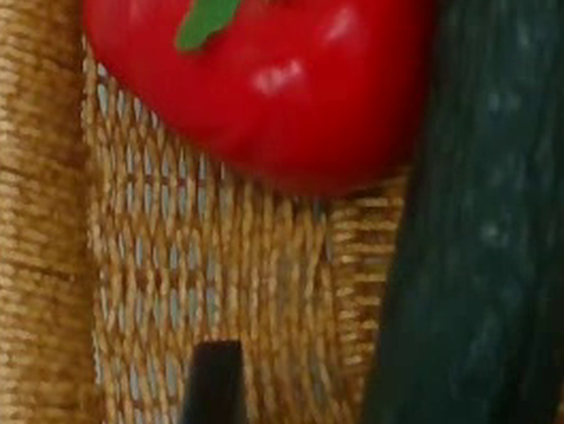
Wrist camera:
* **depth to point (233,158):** 10.4 in
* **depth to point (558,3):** 8.6 in
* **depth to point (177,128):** 10.4 in
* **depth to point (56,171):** 11.1 in
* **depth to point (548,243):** 8.7 in
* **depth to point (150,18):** 10.2 in
